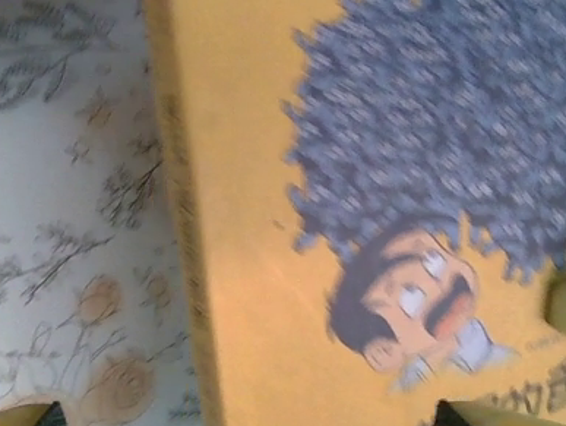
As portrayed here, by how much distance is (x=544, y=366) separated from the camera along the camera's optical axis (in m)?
0.178

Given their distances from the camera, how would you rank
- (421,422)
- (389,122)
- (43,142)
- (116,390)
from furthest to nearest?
1. (116,390)
2. (43,142)
3. (421,422)
4. (389,122)

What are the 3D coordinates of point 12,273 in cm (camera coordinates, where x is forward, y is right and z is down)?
(18.7, -9.2, 2.0)

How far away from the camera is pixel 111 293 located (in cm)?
21.5

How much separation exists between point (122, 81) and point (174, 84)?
0.341 ft

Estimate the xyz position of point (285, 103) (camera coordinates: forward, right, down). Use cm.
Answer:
(13.2, 0.0, -2.5)

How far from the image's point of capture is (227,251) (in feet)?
0.441

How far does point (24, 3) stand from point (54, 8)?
0.011 meters

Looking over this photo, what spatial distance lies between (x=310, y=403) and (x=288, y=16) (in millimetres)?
99

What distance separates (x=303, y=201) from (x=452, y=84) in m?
0.048

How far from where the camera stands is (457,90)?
0.484ft

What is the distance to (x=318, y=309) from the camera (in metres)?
0.149

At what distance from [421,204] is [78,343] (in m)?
0.134

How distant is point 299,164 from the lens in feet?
0.450

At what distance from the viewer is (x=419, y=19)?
0.457ft

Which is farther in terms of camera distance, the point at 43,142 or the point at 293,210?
the point at 43,142

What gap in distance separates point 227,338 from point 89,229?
0.093m

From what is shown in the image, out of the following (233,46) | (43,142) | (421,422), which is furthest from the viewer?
(43,142)

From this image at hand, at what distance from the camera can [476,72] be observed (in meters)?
0.148

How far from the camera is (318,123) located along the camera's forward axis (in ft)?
0.449

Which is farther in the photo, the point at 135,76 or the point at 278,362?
the point at 135,76

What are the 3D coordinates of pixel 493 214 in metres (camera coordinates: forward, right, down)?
(0.160, 0.057, 0.000)

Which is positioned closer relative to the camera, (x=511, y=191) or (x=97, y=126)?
(x=511, y=191)
